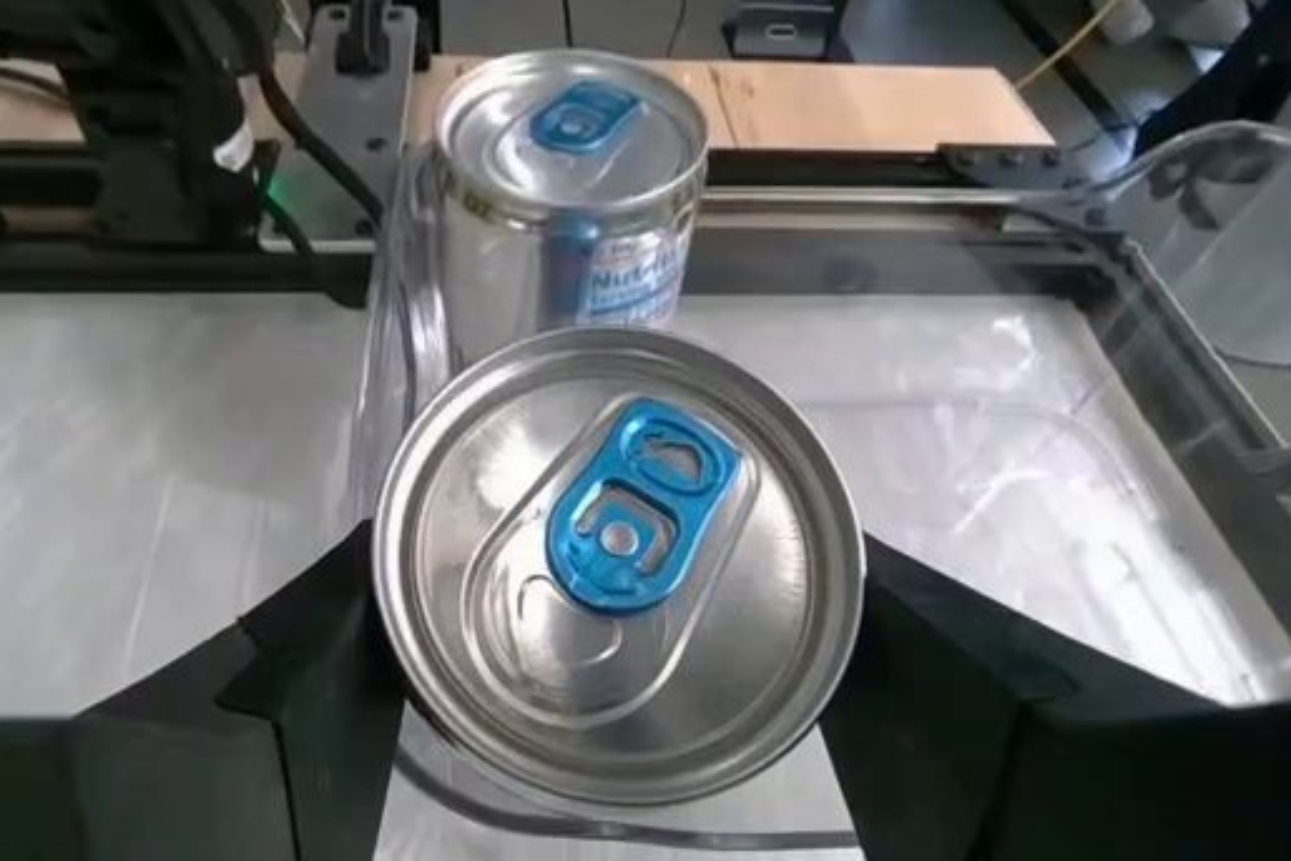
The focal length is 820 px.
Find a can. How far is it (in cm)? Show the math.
Pixel: (621, 545)
Endpoints: (532, 340), (707, 795)
Apparent size = √((707 − 532)² + (795 − 340)²) = 487 px
Physical size ≈ 5.2 cm
Depth = focal length × physical size ÷ apparent size = 820 × 5.2 ÷ 487 = 8.8 cm
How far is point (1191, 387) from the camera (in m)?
0.289
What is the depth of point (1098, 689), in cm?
6.1
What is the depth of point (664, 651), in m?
0.086
